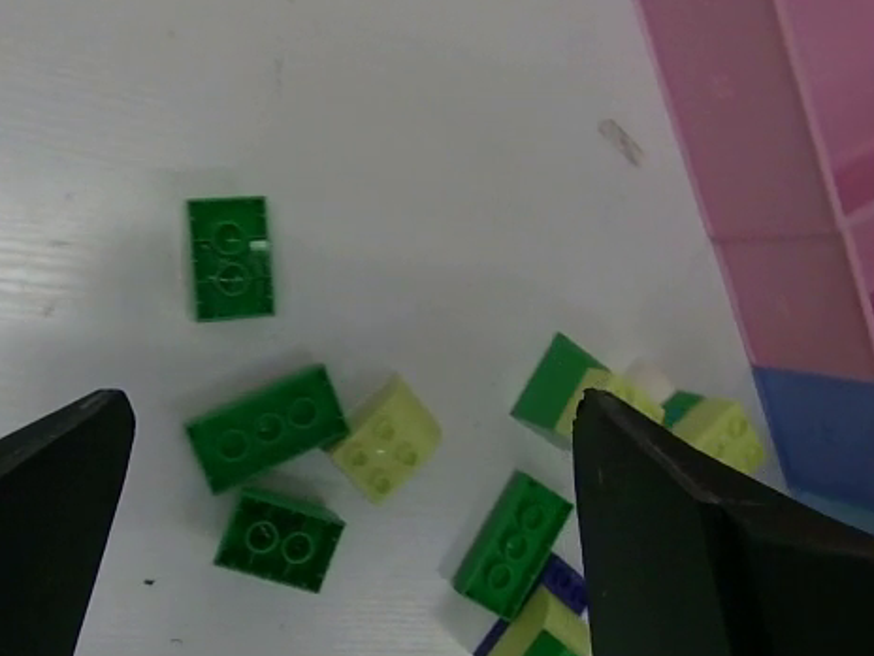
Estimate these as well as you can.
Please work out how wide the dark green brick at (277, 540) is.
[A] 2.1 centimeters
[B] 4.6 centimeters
B
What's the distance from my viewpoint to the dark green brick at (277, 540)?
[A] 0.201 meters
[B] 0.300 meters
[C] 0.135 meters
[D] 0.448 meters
B
